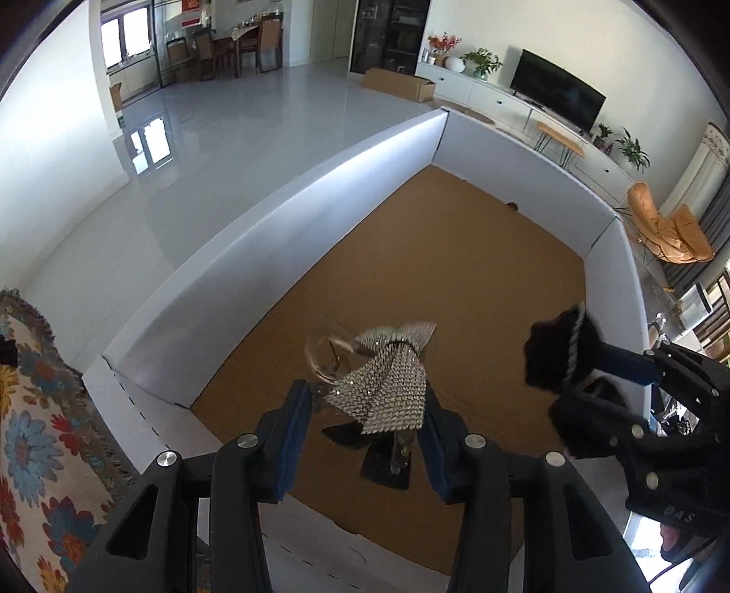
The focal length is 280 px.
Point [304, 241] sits 8.8 inches from the camera.
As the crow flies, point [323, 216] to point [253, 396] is 6.2 inches.
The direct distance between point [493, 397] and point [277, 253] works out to 8.4 inches.
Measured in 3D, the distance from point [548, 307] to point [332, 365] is 9.9 inches.
